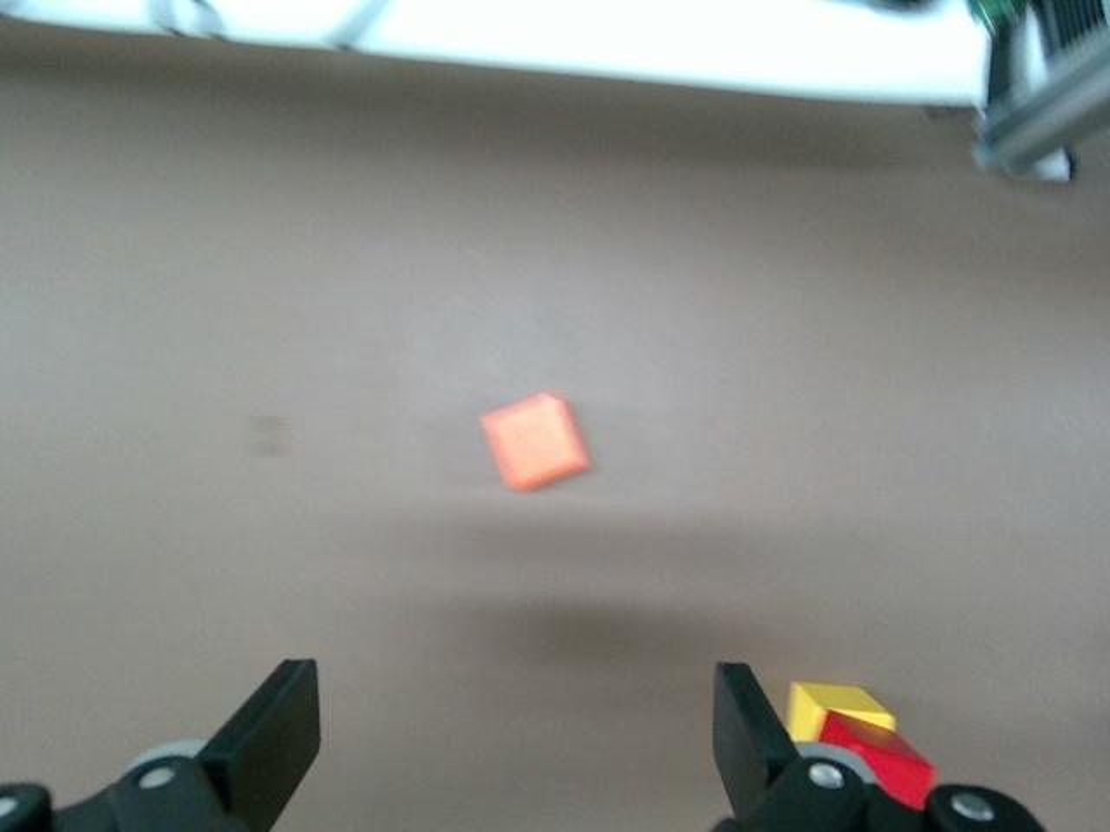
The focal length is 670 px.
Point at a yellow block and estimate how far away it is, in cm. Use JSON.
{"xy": [810, 697], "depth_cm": 45.0}
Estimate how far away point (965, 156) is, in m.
0.474
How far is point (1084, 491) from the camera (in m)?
0.473
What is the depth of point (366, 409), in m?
0.475
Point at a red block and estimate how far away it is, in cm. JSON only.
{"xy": [904, 772], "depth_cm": 38.3}
